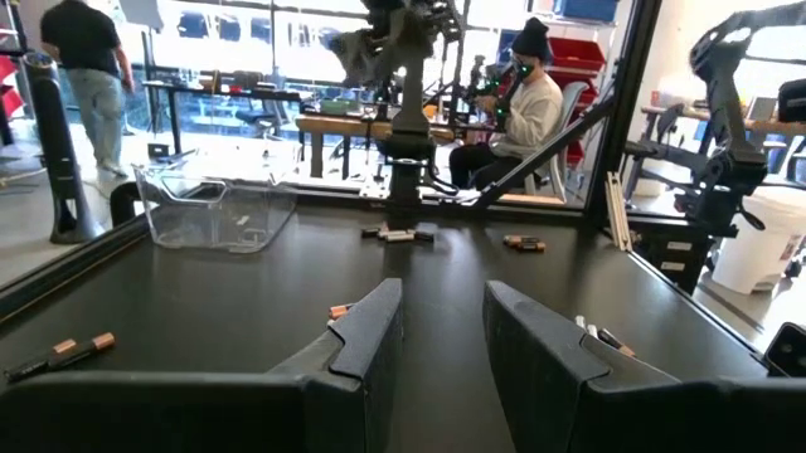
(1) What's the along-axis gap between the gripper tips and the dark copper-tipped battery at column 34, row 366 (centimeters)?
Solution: Roughly 16.9 centimeters
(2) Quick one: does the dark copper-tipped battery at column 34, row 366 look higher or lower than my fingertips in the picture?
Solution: Lower
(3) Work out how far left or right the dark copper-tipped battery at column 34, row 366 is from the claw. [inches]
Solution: Left 12.2 inches
